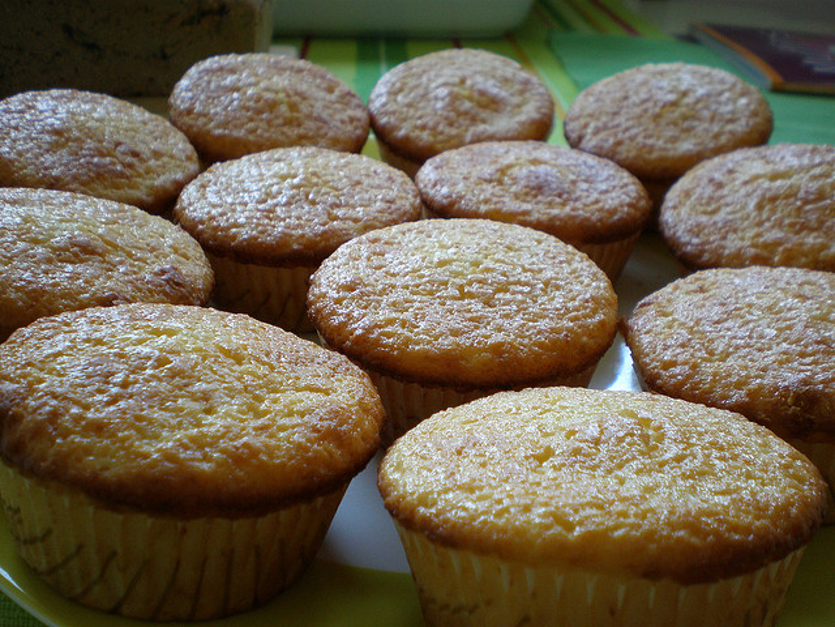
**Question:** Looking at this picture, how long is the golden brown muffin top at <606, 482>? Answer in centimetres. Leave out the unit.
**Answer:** 7.6

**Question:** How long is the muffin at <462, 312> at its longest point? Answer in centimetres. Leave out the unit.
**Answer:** 6.6

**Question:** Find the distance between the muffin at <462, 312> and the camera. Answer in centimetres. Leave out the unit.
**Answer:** 26.2

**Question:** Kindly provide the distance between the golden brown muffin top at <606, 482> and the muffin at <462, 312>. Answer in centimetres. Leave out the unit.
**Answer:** 6.3

